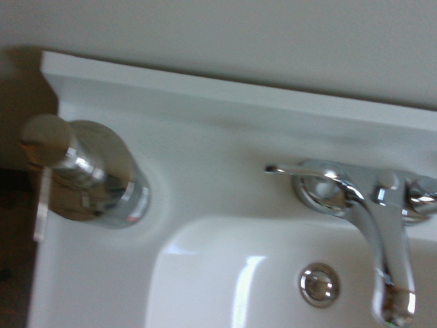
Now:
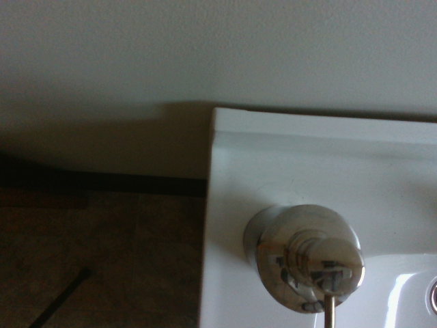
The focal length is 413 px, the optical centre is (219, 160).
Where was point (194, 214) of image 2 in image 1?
hidden
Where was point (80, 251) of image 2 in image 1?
out of view
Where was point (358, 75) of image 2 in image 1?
[162, 22]
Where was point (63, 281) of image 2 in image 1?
out of view
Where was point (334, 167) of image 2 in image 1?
[180, 131]
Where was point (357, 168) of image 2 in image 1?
[201, 134]
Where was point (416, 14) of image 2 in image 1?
out of view
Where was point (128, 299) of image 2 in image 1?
hidden
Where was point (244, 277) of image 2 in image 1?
[80, 229]
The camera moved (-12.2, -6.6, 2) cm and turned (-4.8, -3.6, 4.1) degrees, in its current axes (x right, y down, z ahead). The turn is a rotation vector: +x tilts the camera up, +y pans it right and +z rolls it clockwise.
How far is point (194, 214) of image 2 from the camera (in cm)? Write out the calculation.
Same point in image 1: hidden, so can't triangulate
Estimated depth: about 120.6 cm
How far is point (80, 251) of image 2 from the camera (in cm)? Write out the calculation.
Same point in image 1: out of view, so can't triangulate
Estimated depth: about 119.3 cm
